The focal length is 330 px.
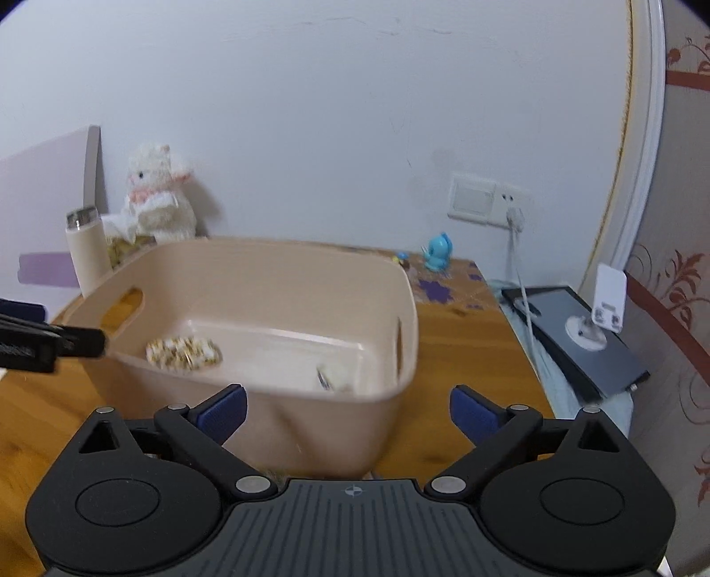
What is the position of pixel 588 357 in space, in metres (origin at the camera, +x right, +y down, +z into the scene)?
(0.430, 0.082, 0.487)

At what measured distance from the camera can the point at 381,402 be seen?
7.60 inches

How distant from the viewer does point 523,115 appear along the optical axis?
0.503m

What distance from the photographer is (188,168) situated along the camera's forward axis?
516mm

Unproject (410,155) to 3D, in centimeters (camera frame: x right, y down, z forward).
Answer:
(11.0, -29.7, 57.2)

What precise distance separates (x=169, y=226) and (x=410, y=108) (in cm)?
50.0

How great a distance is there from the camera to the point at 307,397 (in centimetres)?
18.4

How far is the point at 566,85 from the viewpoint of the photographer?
0.449 meters

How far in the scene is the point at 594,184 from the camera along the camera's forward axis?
0.561 meters

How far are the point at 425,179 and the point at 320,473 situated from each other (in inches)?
21.59

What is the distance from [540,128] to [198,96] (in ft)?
2.254

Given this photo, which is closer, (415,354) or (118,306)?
(415,354)

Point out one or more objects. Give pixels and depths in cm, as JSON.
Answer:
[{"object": "dark tablet", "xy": [609, 368], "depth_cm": 46.3}, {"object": "blue figurine", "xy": [437, 253], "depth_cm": 59.3}, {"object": "wall socket", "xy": [486, 202], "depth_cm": 61.1}]

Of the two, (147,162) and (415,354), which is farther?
(147,162)

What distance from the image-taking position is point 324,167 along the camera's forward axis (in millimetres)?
593

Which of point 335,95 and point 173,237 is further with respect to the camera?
point 173,237

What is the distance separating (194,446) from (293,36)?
2.154 ft

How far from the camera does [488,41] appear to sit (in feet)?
1.400
